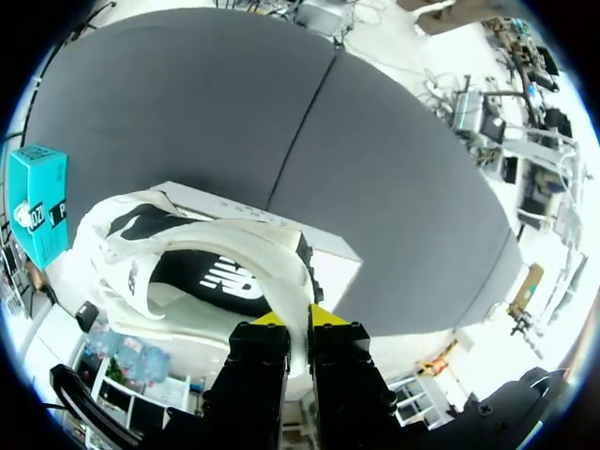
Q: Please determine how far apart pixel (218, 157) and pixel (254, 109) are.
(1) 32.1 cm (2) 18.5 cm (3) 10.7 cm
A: 3
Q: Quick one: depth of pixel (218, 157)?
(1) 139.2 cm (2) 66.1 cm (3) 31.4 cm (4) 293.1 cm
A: 3
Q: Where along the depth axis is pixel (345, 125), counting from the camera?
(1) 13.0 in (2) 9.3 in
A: 1
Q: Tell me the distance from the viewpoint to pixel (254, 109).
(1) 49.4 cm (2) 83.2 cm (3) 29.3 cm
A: 3
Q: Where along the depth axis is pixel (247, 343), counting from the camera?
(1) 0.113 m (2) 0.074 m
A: 2
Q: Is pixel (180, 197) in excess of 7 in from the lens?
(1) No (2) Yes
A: 2
